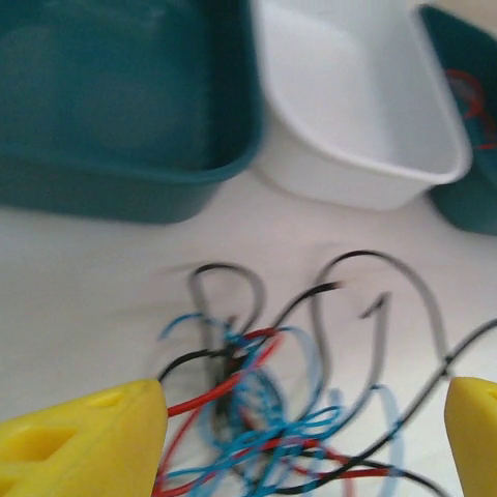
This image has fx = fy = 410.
Benchmarked against the dark teal plastic tray at x=113, y=109, is the white plastic tray at x=366, y=116 farther or closer from the viewer's standpoint? farther
in this photo, which way does the dark teal plastic tray at x=113, y=109 have to slide to end up at the white plastic tray at x=366, y=116: right or left? right
